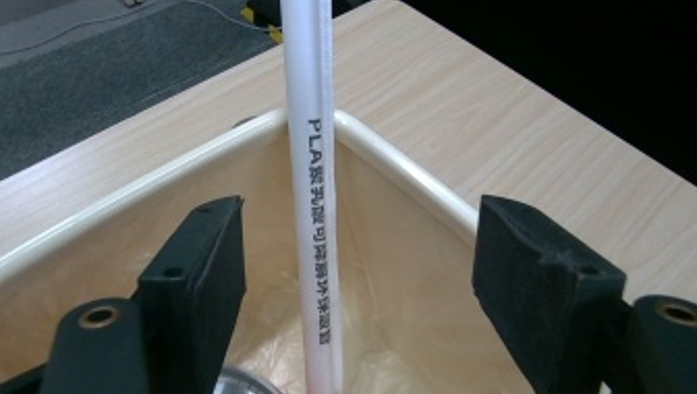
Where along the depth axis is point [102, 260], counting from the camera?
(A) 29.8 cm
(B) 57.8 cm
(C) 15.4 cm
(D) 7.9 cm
C

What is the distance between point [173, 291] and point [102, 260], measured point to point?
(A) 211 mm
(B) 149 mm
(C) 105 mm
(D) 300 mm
C

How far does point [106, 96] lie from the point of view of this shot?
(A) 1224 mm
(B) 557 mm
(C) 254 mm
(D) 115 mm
A

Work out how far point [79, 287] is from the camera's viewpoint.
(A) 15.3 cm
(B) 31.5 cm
A

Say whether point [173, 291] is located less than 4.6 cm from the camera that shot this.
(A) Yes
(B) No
B

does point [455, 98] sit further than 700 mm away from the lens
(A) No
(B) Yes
A

